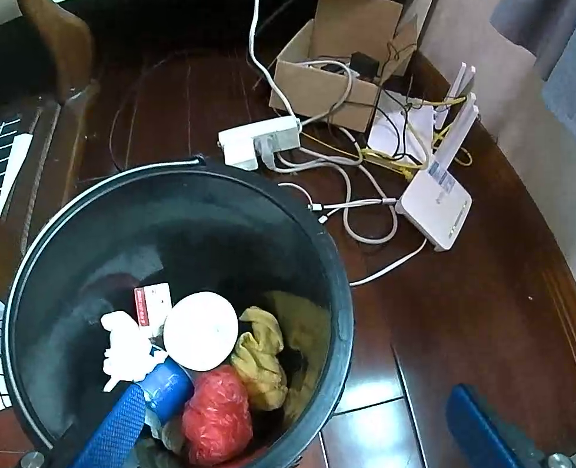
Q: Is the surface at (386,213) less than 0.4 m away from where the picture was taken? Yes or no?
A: no
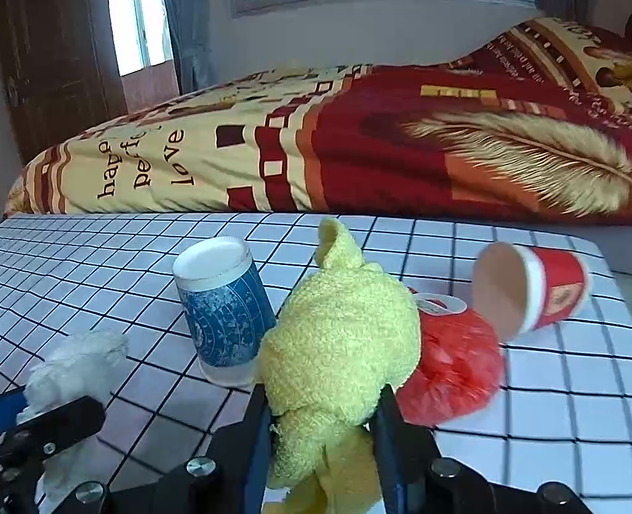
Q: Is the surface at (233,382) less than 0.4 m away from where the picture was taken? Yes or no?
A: yes
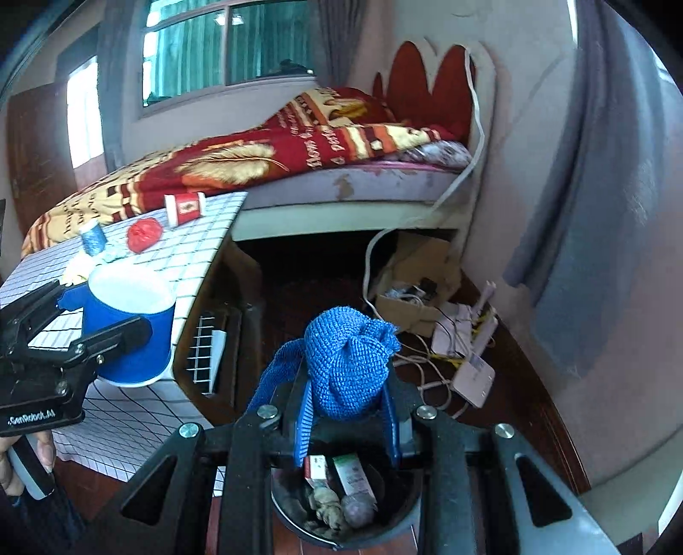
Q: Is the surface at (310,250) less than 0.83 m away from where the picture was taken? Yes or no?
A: no
